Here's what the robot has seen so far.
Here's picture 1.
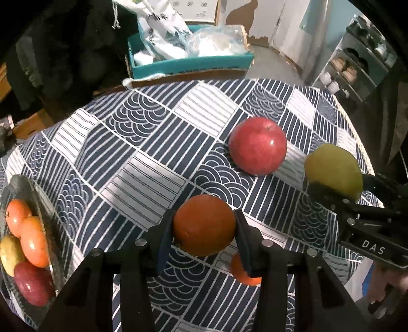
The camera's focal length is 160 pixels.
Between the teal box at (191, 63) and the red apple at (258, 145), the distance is 0.305m.
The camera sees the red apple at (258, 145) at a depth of 0.154m.
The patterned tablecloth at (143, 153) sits 0.181m from the camera.
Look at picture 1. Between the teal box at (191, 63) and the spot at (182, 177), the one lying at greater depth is the teal box at (191, 63).
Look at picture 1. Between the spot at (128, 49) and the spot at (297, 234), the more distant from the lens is the spot at (128, 49).
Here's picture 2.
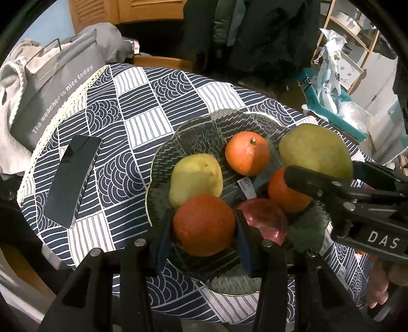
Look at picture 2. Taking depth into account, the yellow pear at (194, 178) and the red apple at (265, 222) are 0.084m apart.
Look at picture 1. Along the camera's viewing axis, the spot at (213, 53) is 0.347m out.
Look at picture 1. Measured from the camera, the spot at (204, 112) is 0.216m away.
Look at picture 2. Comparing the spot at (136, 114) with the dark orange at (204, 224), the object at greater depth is the spot at (136, 114).
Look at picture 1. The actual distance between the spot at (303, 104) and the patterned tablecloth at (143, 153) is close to 0.321m.
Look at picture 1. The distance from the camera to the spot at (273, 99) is 0.246m.
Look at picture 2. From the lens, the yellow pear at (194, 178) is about 0.160m away.
